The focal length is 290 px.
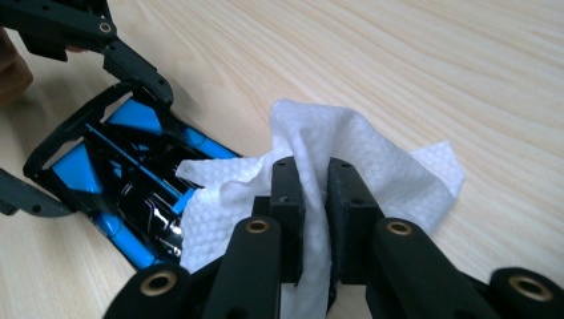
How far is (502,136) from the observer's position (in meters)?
0.146

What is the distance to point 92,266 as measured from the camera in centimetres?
13.8

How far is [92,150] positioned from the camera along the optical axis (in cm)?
13.8

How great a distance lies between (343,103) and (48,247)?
0.576 feet

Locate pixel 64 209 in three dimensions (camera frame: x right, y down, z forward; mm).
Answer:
(-94, 21, 125)

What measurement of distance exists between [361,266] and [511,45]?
18.7cm

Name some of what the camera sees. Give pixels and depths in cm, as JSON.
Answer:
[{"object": "white wipe", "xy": [374, 158], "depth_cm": 10.4}]

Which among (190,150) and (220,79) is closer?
(190,150)

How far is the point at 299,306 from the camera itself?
0.080m

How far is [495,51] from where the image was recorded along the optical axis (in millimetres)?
176

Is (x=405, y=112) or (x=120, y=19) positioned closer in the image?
(x=405, y=112)

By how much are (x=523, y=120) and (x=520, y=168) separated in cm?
3.0

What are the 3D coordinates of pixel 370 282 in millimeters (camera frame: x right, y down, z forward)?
(22, 30, 71)

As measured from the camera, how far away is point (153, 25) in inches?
9.32

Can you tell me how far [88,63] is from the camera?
8.73 inches

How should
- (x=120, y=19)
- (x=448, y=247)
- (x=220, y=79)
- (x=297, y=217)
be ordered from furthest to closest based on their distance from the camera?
1. (x=120, y=19)
2. (x=220, y=79)
3. (x=448, y=247)
4. (x=297, y=217)

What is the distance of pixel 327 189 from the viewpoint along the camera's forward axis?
0.093 metres
